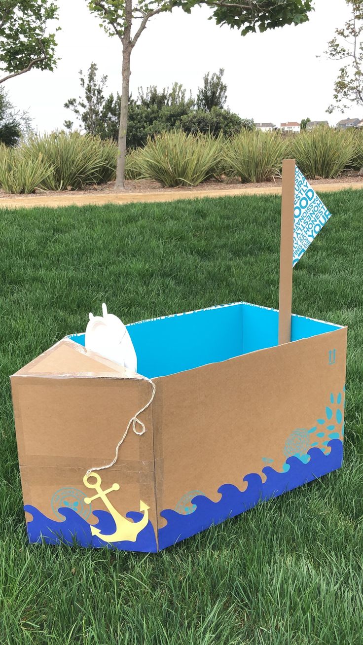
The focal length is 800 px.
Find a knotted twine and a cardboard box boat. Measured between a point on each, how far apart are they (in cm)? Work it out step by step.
Knotted twine: pixel (133, 426), depth: about 202.5 cm
Cardboard box boat: pixel (191, 426), depth: about 211.0 cm
Difference across the image: about 14.9 cm
Depth difference = 211.0 - 202.5 = 8.5 cm
Distance = sqrt(difference across the image^2 + depth difference^2) = sqrt(14.9^2 + 8.5^2) = 17.2 cm
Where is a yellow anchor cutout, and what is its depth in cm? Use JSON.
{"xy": [120, 520], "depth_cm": 211.7}
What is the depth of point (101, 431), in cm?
205.0
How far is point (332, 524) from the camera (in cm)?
225.5
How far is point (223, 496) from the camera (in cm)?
224.2
